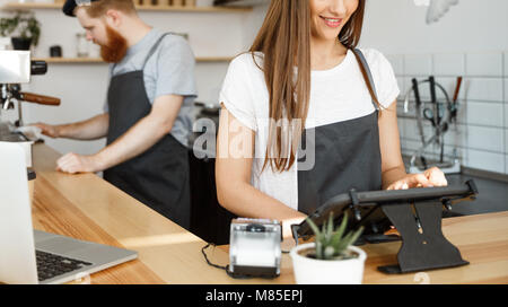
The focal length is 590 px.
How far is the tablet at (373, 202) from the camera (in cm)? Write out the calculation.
Edge pixels: (292, 226), (477, 187)
Physical size ≈ 33.3 cm
Size in pixels = √((477 - 292)² + (226 - 187)²) = 189 px
Distance = focal length × physical size / size in pixels = 590 × 33.3 / 189 = 104.0 cm
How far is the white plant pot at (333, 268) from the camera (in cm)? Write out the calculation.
Edge pixels: (291, 258), (366, 258)
Physical size ≈ 11.0 cm
Size in pixels = 366 - 291 = 75 px
Distance = focal length × physical size / size in pixels = 590 × 11.0 / 75 = 86.5 cm
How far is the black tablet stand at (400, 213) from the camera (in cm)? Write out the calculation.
Edge pixels: (314, 212), (473, 198)
Physical size ≈ 28.7 cm
Size in pixels = √((473 - 314)² + (212 - 198)²) = 160 px
Distance = focal length × physical size / size in pixels = 590 × 28.7 / 160 = 105.8 cm
